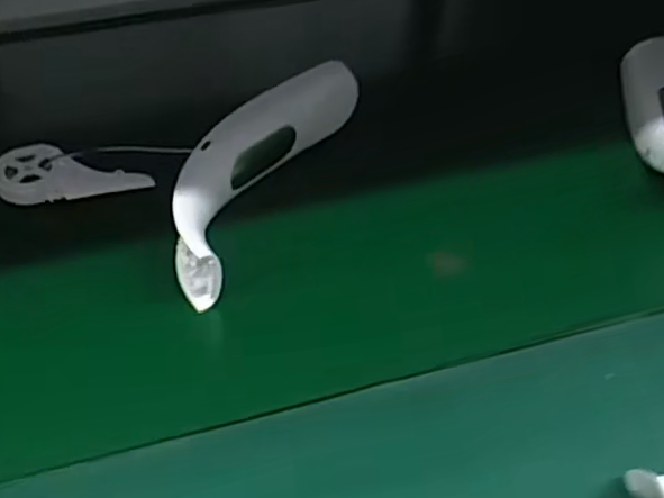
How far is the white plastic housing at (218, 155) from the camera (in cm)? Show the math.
Edge pixels: (346, 64), (181, 291)
Real span ≈ 16.5 cm
Apparent span = √((346 − 181)² + (291 − 64)²) = 281 px
Focal length ≈ 760 px
Distance from the camera = focal length × real span / apparent span = 760 × 16.5 / 281 = 44.6 cm
